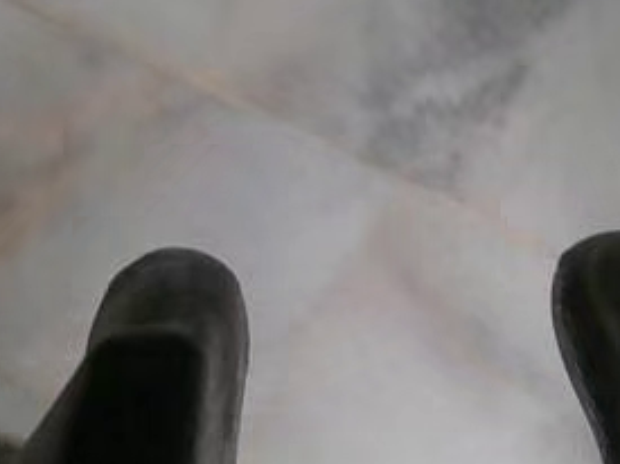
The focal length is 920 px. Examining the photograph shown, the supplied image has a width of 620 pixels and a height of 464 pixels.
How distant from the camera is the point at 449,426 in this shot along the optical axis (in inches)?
25.52

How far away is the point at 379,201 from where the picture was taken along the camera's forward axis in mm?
654

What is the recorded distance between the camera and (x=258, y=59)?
654mm

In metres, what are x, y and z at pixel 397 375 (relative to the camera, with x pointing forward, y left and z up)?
(0.648, -0.063, -0.102)

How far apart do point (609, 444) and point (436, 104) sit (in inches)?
23.14

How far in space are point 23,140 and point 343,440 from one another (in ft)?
1.012

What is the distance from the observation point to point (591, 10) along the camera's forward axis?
677 millimetres

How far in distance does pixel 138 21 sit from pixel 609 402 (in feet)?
1.981

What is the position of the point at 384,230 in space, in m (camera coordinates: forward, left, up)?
(0.653, -0.053, 0.000)

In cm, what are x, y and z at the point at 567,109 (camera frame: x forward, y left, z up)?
(67.0, -18.8, 8.9)

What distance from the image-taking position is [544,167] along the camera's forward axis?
666 millimetres

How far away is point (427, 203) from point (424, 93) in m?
0.080

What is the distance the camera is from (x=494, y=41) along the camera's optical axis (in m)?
0.669

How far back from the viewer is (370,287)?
650 mm

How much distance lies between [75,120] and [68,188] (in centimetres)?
4.8

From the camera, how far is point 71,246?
63.1cm

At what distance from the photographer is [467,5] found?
669 mm

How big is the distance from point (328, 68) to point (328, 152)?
0.061 meters
